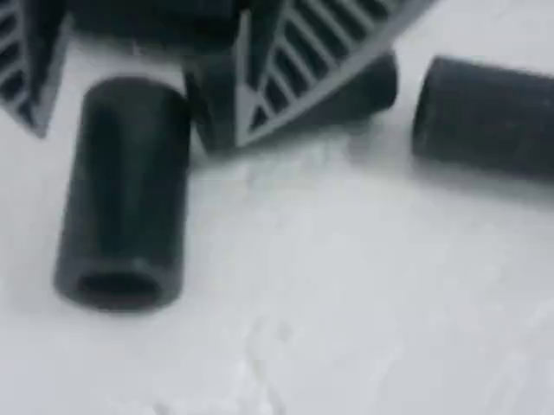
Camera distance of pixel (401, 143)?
The depth is 165 mm.
